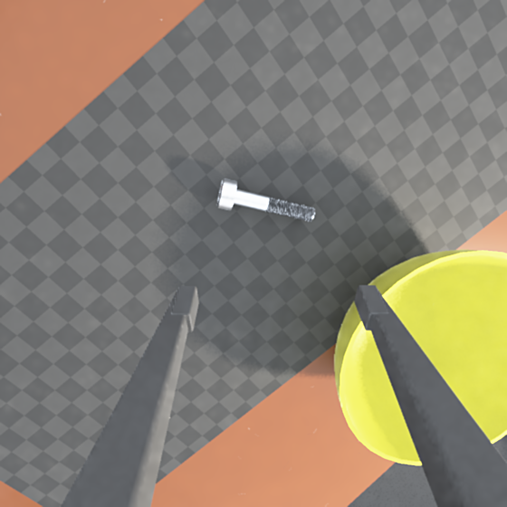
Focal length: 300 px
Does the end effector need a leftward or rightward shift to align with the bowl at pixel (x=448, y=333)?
Right
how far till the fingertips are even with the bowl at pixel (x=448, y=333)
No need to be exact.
Around 0.10m
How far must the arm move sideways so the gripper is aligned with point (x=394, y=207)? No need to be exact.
Right by 0.11m
